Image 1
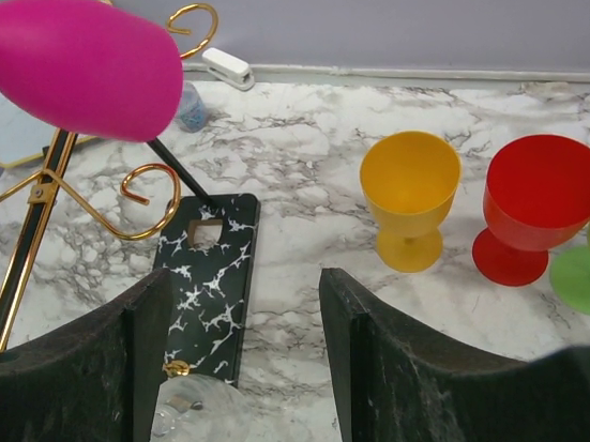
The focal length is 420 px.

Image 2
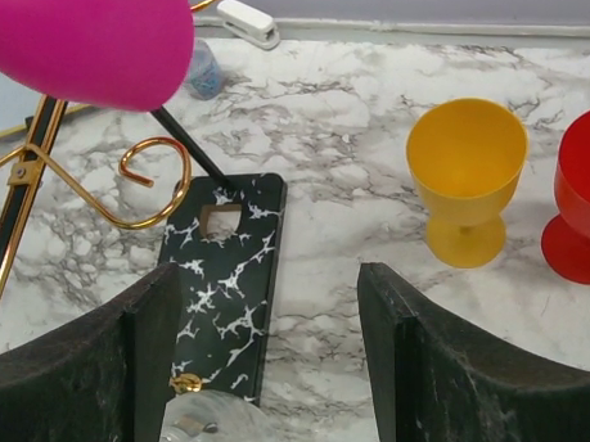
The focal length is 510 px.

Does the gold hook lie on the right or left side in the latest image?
left

